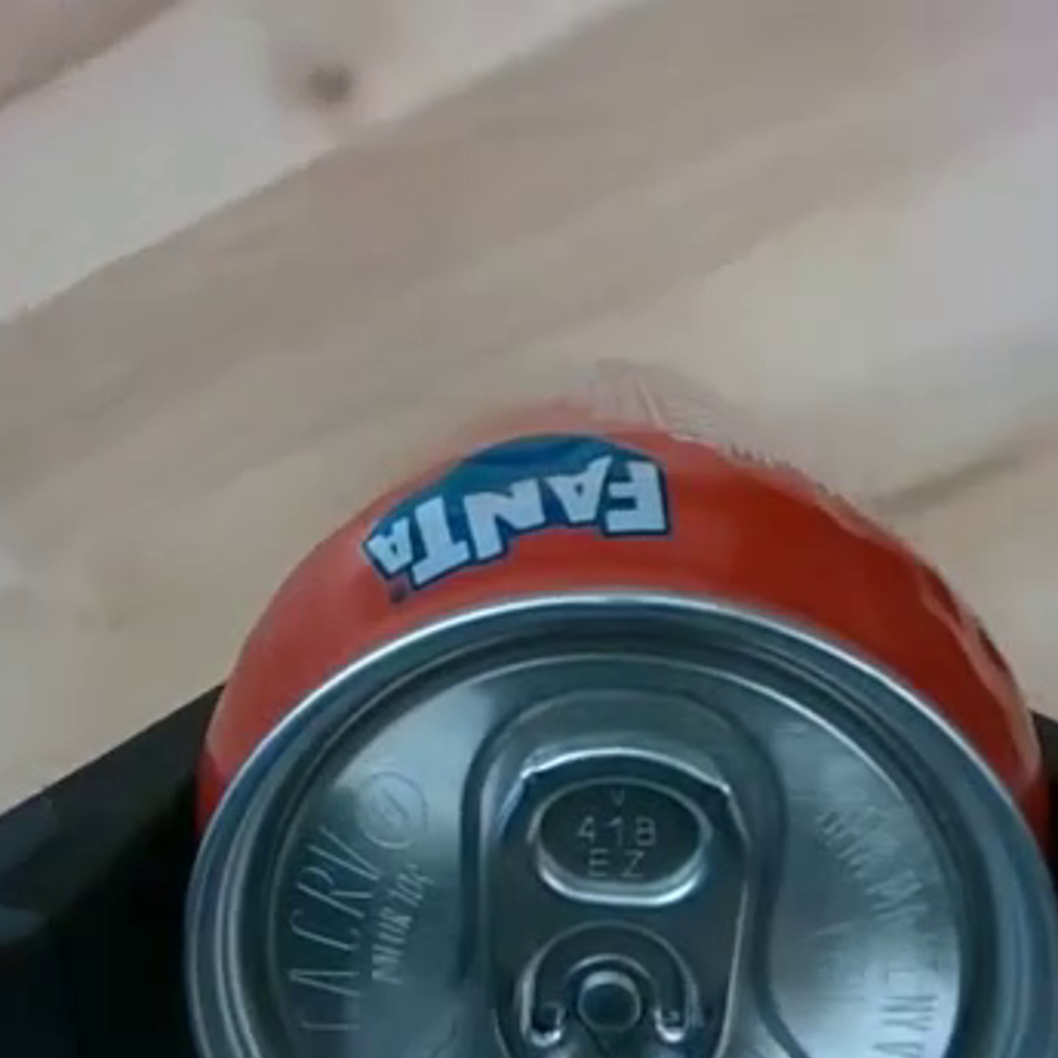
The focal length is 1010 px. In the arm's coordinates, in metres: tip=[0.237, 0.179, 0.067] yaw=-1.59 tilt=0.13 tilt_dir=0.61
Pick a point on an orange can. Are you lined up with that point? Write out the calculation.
Orange can: at (619, 807)
Where the gripper would land: (612, 721)
Error right in the picture ≈ 0.000 m
Error up in the picture ≈ 0.012 m (as if seen from straight overhead; perspective puts the point's pixel below the landing spot)
Picture right, in the arm's axes = (cos(yaw), sin(yaw)) = (cos(-1.59), sin(-1.59)) = (-0.019, -1.000)
Picture up, in the arm's axes = (-sin(yaw), cos(yaw)) = (1.000, -0.019)
Move = error right * picture right + error up * picture up = 0.000 * (-0.019, -1.000) + 0.012 * (1.000, -0.019) = (0.012, 0.000) m
Goal = tip + move = (0.237, 0.179) + (0.012, 0.000) = (0.249, 0.179) m
Distance to move = sqrt(0.012^2 + 0.000^2) = 0.012 m
Lined up (within 0.02 m)? 0.012 < 0.02, so yes
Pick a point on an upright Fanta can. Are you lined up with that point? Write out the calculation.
Upright Fanta can: at (610, 616)
Where the gripper would land: (612, 721)
Error right in the picture ≈ -0.001 m
Error up in the picture ≈ 0.025 m
Picture right, in the arm's axes = (cos(yaw), sin(yaw)) = (cos(-1.59), sin(-1.59)) = (-0.019, -1.000)
Picture up, in the arm's axes = (-sin(yaw), cos(yaw)) = (1.000, -0.019)
Move = error right * picture right + error up * picture up = -0.001 * (-0.019, -1.000) + 0.025 * (1.000, -0.019) = (0.025, 0.001) m
Goal = tip + move = (0.237, 0.179) + (0.025, 0.001) = (0.262, 0.180) m
Distance to move = sqrt(0.025^2 + 0.001^2) = 0.025 m
Lined up (within 0.02 m)? 0.025 >= 0.02, so no
